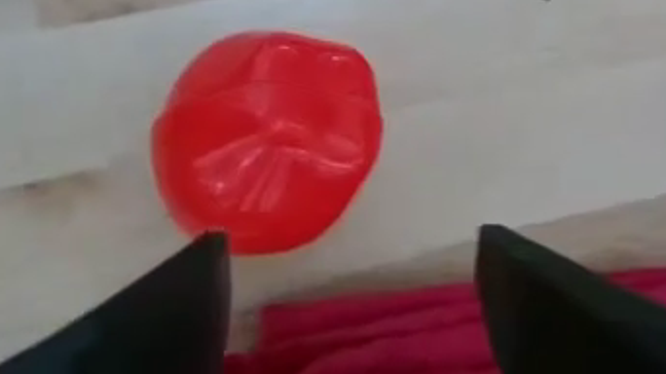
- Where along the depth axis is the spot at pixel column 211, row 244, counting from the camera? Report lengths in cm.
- 9.9 centimetres
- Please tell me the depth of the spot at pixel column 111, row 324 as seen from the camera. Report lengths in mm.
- 70 millimetres
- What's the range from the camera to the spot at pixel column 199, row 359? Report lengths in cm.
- 8.4 centimetres
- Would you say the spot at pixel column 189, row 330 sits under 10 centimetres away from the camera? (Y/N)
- Y
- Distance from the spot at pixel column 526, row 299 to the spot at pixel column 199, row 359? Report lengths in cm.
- 4.5 centimetres
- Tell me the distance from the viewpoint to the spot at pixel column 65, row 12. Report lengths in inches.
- 7.1 inches
